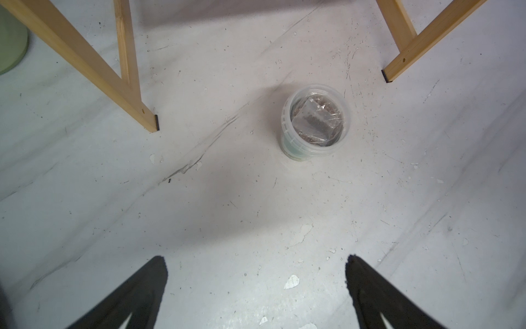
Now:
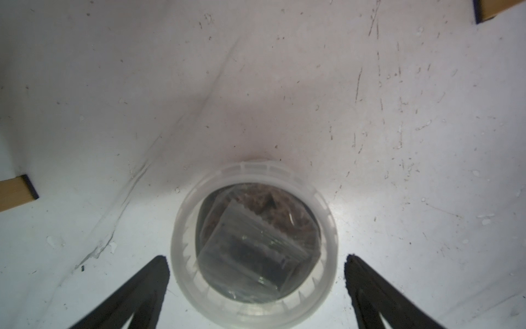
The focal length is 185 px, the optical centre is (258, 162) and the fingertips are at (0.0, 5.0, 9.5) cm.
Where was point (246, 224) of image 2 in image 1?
[315, 106]
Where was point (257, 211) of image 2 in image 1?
[318, 104]
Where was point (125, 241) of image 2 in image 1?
[208, 162]
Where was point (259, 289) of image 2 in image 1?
[318, 135]
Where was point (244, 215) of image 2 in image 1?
[314, 103]
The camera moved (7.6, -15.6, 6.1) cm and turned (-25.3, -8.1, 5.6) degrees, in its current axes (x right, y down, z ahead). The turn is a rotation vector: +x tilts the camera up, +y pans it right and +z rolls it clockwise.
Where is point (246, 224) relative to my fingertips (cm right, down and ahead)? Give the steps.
In image 1: (315, 106)
Lens distortion: small
Corrected for the turn = (315, 106) rotated by (25.3, 8.1, -5.6) degrees = (356, -24)
Shift in y = -24 - 224 = -248 px
Pixels from centre = -24 - 162 = -186 px
Depth = (focal length * move down - pixels from centre * move ahead) / shift = (185 * (-15.6) - (-186) * 6.1) / (-248) = (-2886 - (-1134.6)) / (-248) = -1751.4 / (-248) = 7.1 cm
Right of the camera = (x - centre x) * depth / focal length = (246 - 258) * 7.1 / 185 = -0.5 cm
Down from the camera = (y - centre y) * depth / focal length = (224 - 162) * 7.1 / 185 = 2.4 cm
Offset = (right, down, depth) - fingertips = (-0.5, 2.4, 7.1) - (0.0, 5.0, 9.5) = (-0.5, -2.6, -2.4) cm
Between the fingers? no
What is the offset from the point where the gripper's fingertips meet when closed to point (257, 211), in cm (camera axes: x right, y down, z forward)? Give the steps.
In image 1: (318, 104)
Lens distortion: small
Corrected for the turn = (318, 104) rotated by (25.3, 8.1, -5.6) degrees = (361, -29)
Shift in y = -29 - 211 = -240 px
Pixels from centre = -29 - 162 = -191 px
Depth = (focal length * move down - pixels from centre * move ahead) / shift = (185 * (-15.6) - (-191) * 6.1) / (-240) = (-2886 - (-1165.1)) / (-240) = -1720.9 / (-240) = 7.2 cm
Right of the camera = (x - centre x) * depth / focal length = (257 - 258) * 7.2 / 185 = 0.0 cm
Down from the camera = (y - centre y) * depth / focal length = (211 - 162) * 7.2 / 185 = 1.9 cm
Offset = (right, down, depth) - fingertips = (0.0, 1.9, 7.2) - (0.0, 5.0, 9.5) = (0.0, -3.1, -2.3) cm
Between the fingers? no
